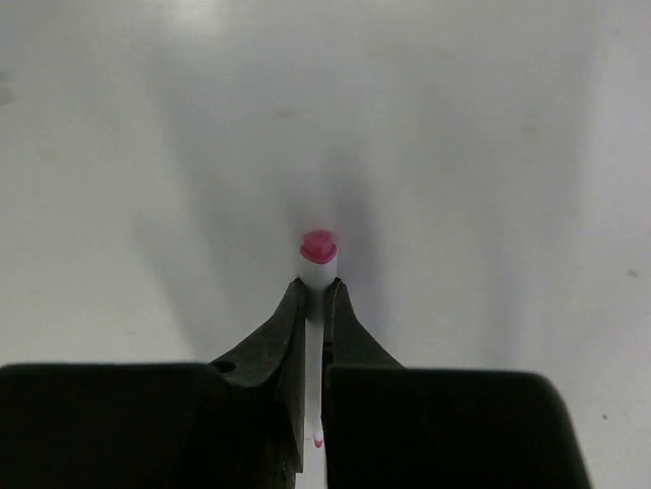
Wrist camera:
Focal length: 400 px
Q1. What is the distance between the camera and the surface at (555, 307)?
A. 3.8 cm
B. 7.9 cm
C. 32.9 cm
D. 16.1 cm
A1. D

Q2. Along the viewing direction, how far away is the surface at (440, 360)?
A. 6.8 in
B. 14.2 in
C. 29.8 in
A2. A

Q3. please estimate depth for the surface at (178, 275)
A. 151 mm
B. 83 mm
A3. A

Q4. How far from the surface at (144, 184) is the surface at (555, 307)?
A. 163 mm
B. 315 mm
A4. A

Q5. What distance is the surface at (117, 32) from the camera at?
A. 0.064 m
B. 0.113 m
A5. B

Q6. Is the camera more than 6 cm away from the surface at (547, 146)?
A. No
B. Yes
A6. B

